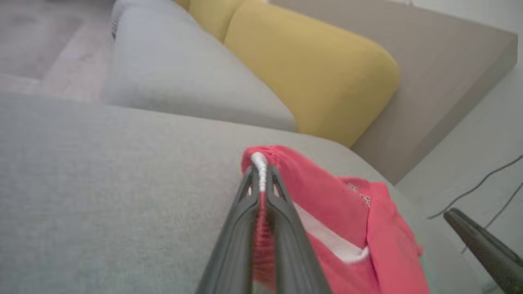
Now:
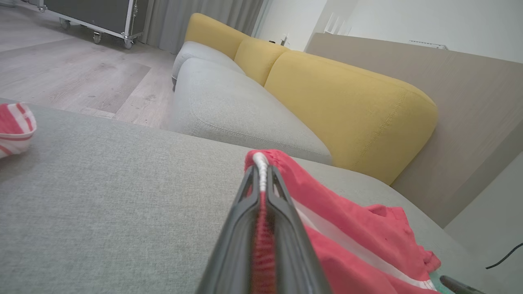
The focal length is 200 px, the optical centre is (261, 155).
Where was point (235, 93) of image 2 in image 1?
[185, 51]
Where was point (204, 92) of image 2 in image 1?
[146, 50]
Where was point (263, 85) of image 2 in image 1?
[222, 40]
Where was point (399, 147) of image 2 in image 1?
[361, 110]
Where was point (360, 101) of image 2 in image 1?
[325, 60]
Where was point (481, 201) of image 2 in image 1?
[430, 157]
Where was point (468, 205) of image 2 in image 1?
[418, 162]
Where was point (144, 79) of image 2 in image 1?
[76, 35]
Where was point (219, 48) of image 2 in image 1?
out of view
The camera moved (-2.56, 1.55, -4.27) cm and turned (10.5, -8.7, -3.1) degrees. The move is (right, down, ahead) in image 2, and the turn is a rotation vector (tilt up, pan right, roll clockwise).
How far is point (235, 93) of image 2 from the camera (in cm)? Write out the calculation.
Same point in image 1: (185, 51)
Lens distortion: small
Without the rotation = (185, 51) rotated by (-10.5, 8.7, 3.1) degrees = (226, 94)
Shift in x = 226 - 235 = -9 px, too small to triangulate
Estimated depth ~ 78.3 cm
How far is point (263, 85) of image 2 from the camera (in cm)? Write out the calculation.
Same point in image 1: (222, 40)
Lens distortion: small
Without the rotation = (222, 40) rotated by (-10.5, 8.7, 3.1) degrees = (259, 85)
Shift in x = 259 - 263 = -4 px, too small to triangulate
Estimated depth ~ 163.7 cm
